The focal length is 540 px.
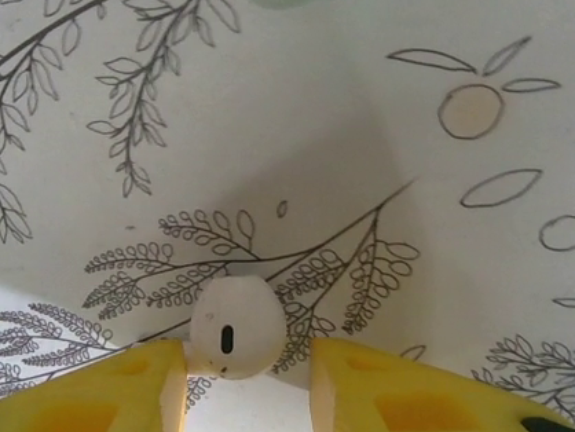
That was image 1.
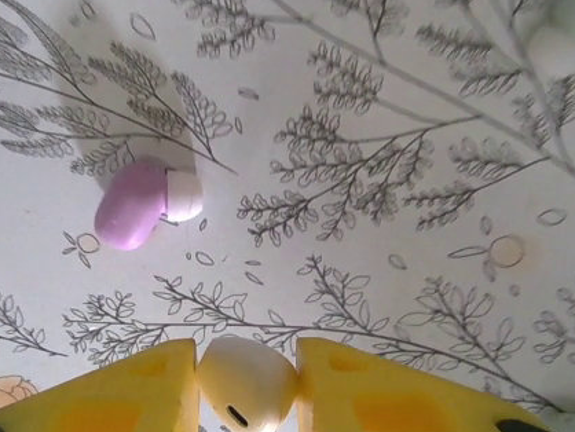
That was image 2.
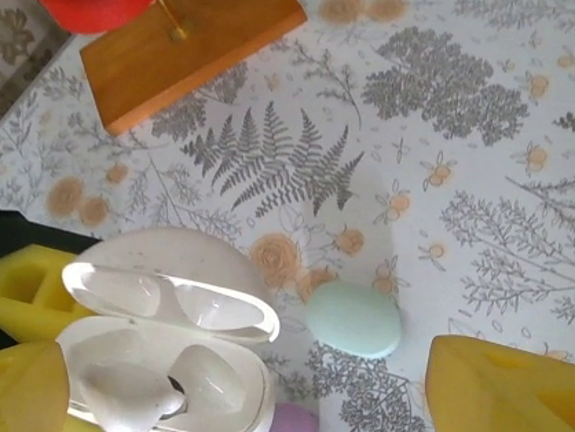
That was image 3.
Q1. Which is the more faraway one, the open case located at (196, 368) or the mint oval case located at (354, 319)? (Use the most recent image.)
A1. The mint oval case

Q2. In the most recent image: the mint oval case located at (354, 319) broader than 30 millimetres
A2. Yes

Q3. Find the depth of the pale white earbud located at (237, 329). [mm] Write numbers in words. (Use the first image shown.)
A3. Eighty-six millimetres

